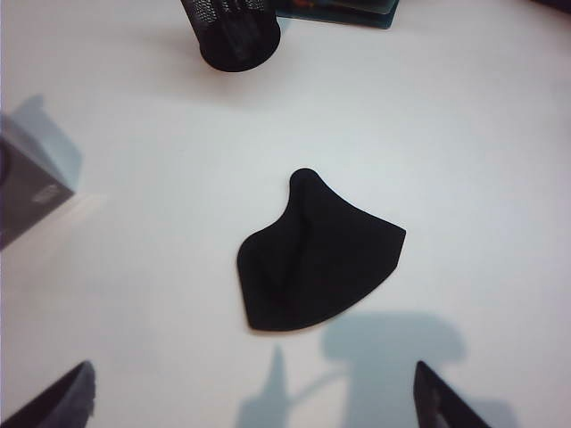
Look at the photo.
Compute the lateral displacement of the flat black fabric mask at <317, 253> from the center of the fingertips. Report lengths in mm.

The off-center distance of the flat black fabric mask at <317, 253> from the gripper centerline is 25 mm right.

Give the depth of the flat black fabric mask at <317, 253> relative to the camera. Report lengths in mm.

The photo places the flat black fabric mask at <317, 253> at a depth of 302 mm.

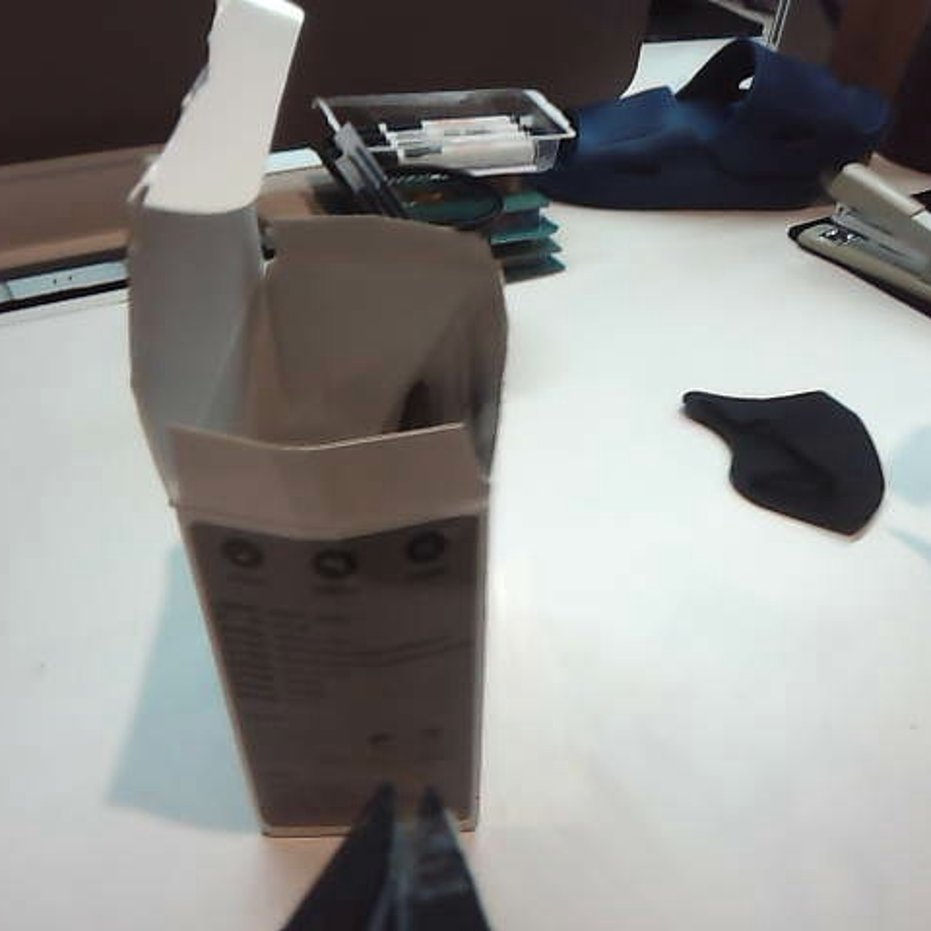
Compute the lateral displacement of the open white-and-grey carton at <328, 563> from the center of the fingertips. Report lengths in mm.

The off-center distance of the open white-and-grey carton at <328, 563> from the gripper centerline is 33 mm left.

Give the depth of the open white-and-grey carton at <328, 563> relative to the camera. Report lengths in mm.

The photo places the open white-and-grey carton at <328, 563> at a depth of 220 mm.

